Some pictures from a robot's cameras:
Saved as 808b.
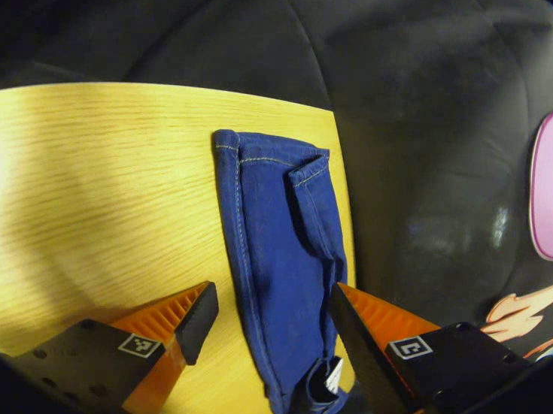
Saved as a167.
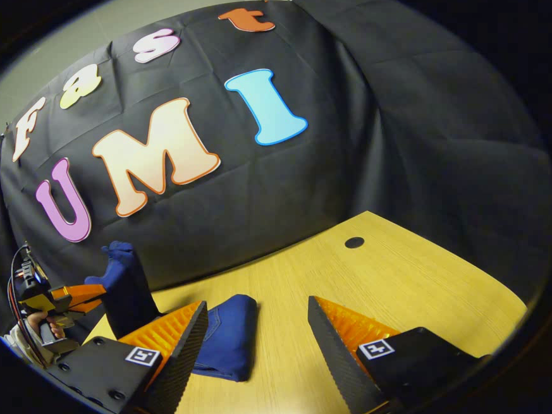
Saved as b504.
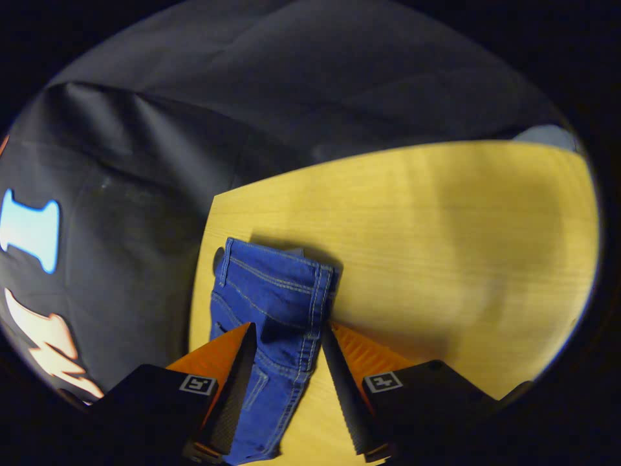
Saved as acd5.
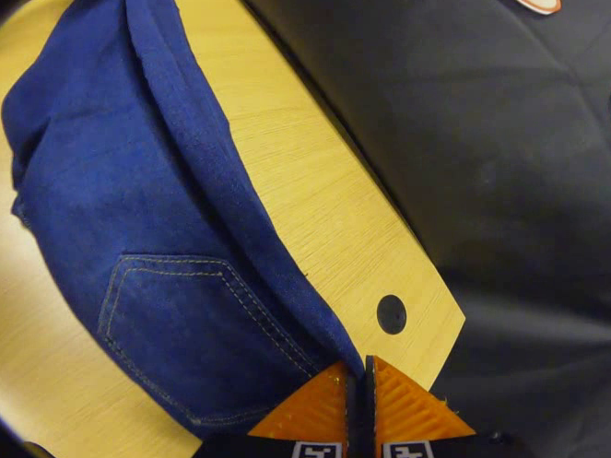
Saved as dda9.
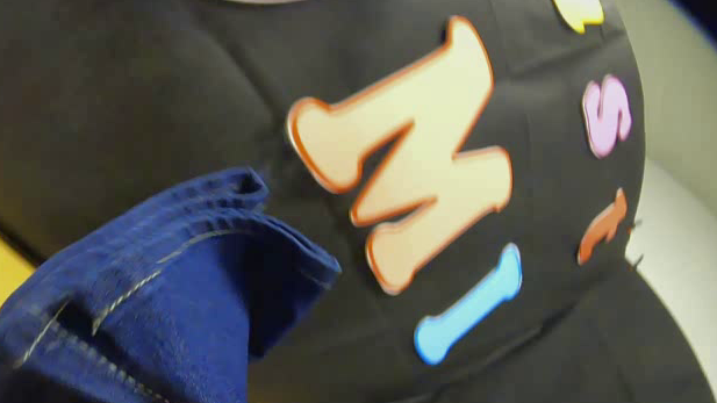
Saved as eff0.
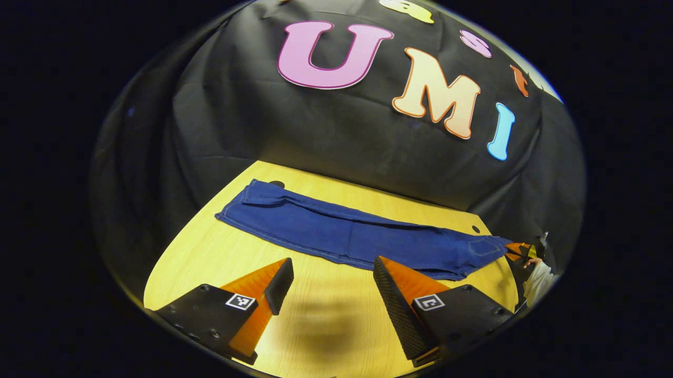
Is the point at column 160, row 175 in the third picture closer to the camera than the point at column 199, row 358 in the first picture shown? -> Nope.
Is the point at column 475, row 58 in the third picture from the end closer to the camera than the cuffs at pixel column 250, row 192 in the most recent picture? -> Yep.
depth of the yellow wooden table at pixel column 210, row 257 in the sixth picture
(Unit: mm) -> 227 millimetres.
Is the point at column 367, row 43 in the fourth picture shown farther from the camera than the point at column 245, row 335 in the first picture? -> Yep.
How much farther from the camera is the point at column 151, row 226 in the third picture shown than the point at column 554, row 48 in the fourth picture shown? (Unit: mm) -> 101 millimetres.
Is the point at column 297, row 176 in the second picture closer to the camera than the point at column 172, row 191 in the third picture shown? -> Nope.
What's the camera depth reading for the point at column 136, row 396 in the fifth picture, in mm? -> 84 millimetres.
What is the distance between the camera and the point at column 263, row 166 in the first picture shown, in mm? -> 186 millimetres.
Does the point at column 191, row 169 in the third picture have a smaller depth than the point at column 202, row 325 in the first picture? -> Nope.
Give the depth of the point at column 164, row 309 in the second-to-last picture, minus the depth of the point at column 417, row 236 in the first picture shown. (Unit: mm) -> -271 millimetres.
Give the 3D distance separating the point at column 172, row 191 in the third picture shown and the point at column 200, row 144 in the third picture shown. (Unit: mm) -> 134 millimetres.
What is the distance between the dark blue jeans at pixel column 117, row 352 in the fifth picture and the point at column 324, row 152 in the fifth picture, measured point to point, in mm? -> 299 millimetres.
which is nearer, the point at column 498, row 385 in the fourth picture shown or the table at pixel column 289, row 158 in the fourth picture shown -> The table at pixel column 289, row 158 in the fourth picture shown.
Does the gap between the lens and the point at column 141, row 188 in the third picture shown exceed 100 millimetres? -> Yep.
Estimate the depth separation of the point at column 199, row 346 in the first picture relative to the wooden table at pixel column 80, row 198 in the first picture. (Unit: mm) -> 20 millimetres.
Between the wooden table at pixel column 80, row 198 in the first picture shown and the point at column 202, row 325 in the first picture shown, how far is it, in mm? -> 96 millimetres.
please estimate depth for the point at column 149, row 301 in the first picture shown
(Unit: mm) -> 108 millimetres.
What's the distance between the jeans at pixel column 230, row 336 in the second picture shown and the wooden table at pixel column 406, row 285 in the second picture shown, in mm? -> 366 millimetres.
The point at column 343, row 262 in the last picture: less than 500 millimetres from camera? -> Yep.
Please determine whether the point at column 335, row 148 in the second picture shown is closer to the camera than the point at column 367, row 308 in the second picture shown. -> Nope.
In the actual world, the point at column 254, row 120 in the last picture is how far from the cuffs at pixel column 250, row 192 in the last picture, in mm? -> 284 millimetres.
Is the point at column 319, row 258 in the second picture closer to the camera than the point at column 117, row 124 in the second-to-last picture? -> Nope.
